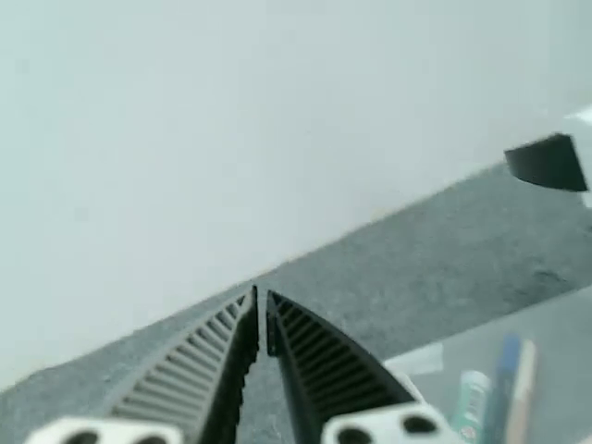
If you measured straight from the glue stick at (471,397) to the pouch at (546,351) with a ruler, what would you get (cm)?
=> ~6.4cm
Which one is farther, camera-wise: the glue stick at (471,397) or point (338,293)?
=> point (338,293)
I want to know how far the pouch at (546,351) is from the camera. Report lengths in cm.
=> ~28.3cm
